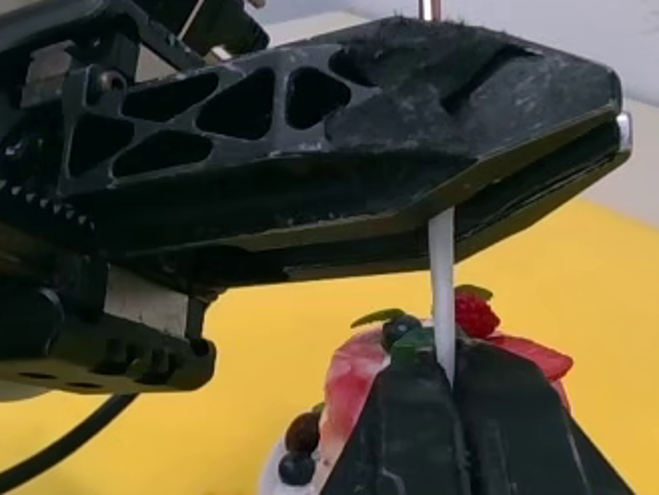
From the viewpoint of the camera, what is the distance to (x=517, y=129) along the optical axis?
8.2 centimetres

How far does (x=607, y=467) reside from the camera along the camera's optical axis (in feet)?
0.22

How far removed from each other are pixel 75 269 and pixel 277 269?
3.1cm

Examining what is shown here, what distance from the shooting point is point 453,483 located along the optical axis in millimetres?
64

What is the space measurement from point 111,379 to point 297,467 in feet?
0.56

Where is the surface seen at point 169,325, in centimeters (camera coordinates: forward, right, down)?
(12.6, -2.5, 1.2)

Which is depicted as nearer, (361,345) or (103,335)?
(103,335)

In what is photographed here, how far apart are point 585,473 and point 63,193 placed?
0.08 meters

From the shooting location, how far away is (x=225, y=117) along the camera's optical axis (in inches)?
3.98

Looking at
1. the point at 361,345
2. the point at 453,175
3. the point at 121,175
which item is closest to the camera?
the point at 453,175

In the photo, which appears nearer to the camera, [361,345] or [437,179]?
[437,179]

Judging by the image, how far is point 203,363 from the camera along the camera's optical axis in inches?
5.25

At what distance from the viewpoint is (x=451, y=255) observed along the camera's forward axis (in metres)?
0.09

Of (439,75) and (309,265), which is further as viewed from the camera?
(309,265)

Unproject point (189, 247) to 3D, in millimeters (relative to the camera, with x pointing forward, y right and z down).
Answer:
(104, -18, 0)

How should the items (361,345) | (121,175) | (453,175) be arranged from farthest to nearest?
(361,345) → (121,175) → (453,175)

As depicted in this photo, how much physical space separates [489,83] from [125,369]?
67mm

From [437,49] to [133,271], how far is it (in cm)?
5.6

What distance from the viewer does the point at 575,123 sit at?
0.08m

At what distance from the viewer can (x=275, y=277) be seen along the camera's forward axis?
0.12 metres

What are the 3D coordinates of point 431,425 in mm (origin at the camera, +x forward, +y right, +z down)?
(73, 10, 17)

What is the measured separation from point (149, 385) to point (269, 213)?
0.146ft

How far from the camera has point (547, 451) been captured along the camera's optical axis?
0.224 ft
